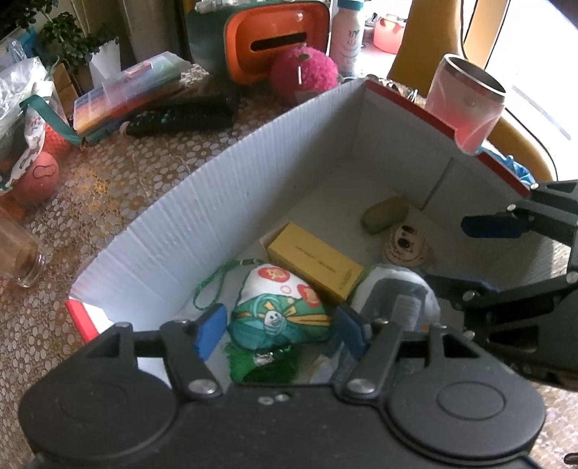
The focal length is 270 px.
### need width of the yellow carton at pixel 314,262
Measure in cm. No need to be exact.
~3 centimeters

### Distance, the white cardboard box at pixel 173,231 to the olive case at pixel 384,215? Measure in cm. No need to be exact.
~18 centimeters

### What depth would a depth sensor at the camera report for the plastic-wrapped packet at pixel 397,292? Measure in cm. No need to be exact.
~15 centimeters

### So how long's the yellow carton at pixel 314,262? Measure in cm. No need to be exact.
~7 centimeters

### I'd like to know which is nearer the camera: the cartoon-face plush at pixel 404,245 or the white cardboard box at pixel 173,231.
the white cardboard box

